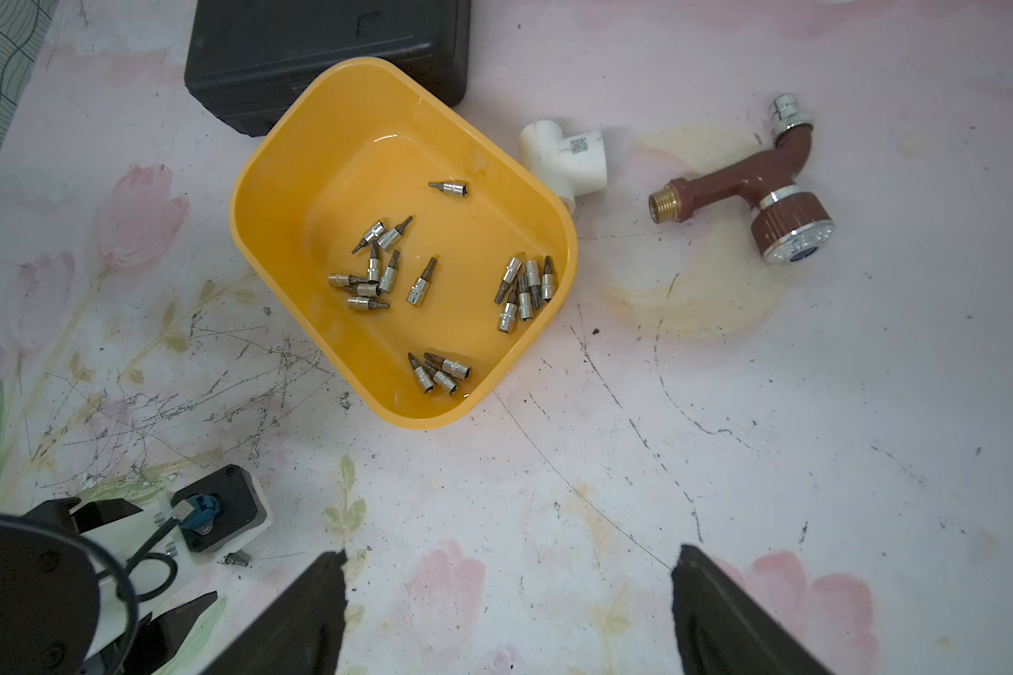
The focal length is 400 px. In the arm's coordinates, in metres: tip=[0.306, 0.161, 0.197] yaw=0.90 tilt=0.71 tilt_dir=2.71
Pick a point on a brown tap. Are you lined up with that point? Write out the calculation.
Brown tap: pixel (758, 184)
Where the gripper would land if it went straight down: (558, 487)
Error right in the picture ≈ 0.132 m
Error up in the picture ≈ 0.179 m
Picture right, in the arm's axes = (cos(yaw), sin(yaw)) = (cos(0.90), sin(0.90)) = (0.622, 0.783)
Picture up, in the arm's axes = (-sin(yaw), cos(yaw)) = (-0.783, 0.622)
Move = error right × picture right + error up × picture up = 0.132 × (0.622, 0.783) + 0.179 × (-0.783, 0.622) = (-0.058, 0.215) m
New position = tip + move = (0.306, 0.161) + (-0.058, 0.215) = (0.248, 0.376) m
Length of the move = √((-0.058)² + 0.215²) = 0.223 m
Lined up (within 0.02 m)? 0.223 ≥ 0.02, so no
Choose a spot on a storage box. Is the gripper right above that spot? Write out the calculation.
Storage box: pixel (324, 151)
Where the gripper would land if it went straight down: (558, 487)
Error right in the picture ≈ -0.183 m
Error up in the picture ≈ 0.240 m
Picture right, in the arm's axes = (cos(yaw), sin(yaw)) = (cos(0.90), sin(0.90)) = (0.622, 0.783)
Picture up, in the arm's axes = (-sin(yaw), cos(yaw)) = (-0.783, 0.622)
Move = error right × picture right + error up × picture up = -0.183 × (0.622, 0.783) + 0.240 × (-0.783, 0.622) = (-0.302, 0.006) m
New position = tip + move = (0.306, 0.161) + (-0.302, 0.006) = (0.004, 0.167) m
Length of the move = √((-0.302)² + 0.006²) = 0.302 m
Lined up (within 0.02 m)? 0.302 ≥ 0.02, so no
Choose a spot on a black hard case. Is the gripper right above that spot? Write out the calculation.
Black hard case: pixel (324, 42)
Where the gripper would land if it went straight down: (558, 487)
Error right in the picture ≈ -0.165 m
Error up in the picture ≈ 0.298 m
Picture right, in the arm's axes = (cos(yaw), sin(yaw)) = (cos(0.90), sin(0.90)) = (0.622, 0.783)
Picture up, in the arm's axes = (-sin(yaw), cos(yaw)) = (-0.783, 0.622)
Move = error right × picture right + error up × picture up = -0.165 × (0.622, 0.783) + 0.298 × (-0.783, 0.622) = (-0.336, 0.056) m
New position = tip + move = (0.306, 0.161) + (-0.336, 0.056) = (-0.030, 0.217) m
Length of the move = √((-0.336)² + 0.056²) = 0.341 m
Lined up (within 0.02 m)? 0.341 ≥ 0.02, so no
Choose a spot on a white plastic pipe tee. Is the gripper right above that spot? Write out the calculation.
White plastic pipe tee: pixel (557, 164)
Where the gripper would land if it went straight down: (558, 487)
Error right in the picture ≈ 0.006 m
Error up in the picture ≈ 0.200 m
Picture right, in the arm's axes = (cos(yaw), sin(yaw)) = (cos(0.90), sin(0.90)) = (0.622, 0.783)
Picture up, in the arm's axes = (-sin(yaw), cos(yaw)) = (-0.783, 0.622)
Move = error right × picture right + error up × picture up = 0.006 × (0.622, 0.783) + 0.200 × (-0.783, 0.622) = (-0.153, 0.129) m
New position = tip + move = (0.306, 0.161) + (-0.153, 0.129) = (0.153, 0.290) m
Length of the move = √((-0.153)² + 0.129²) = 0.200 m
Lined up (within 0.02 m)? 0.200 ≥ 0.02, so no
